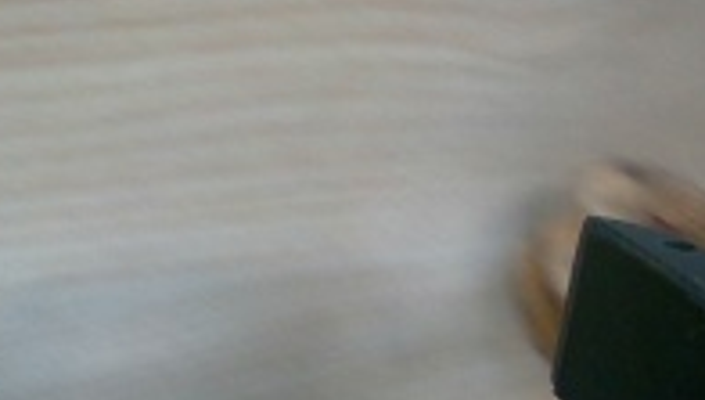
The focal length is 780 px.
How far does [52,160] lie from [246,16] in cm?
6.3

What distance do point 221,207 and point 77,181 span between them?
0.030 meters

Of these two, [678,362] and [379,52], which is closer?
[678,362]

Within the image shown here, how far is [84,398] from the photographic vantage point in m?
0.130

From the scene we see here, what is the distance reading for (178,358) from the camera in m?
0.139

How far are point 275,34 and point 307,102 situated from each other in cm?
2.2

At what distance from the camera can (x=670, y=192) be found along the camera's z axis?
18.3cm

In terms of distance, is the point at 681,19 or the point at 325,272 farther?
the point at 681,19

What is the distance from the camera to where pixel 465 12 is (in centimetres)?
21.0

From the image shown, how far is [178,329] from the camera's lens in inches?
5.60

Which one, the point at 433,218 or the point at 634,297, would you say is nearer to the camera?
the point at 634,297

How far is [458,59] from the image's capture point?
20.0cm

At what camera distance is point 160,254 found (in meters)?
0.150

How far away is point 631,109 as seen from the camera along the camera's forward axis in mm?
203

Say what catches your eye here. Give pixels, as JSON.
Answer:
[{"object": "cup", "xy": [649, 214]}]

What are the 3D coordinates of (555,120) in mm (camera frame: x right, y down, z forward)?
(45, -18, 195)

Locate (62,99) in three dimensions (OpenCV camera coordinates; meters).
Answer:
(-0.064, -0.023, 0.166)
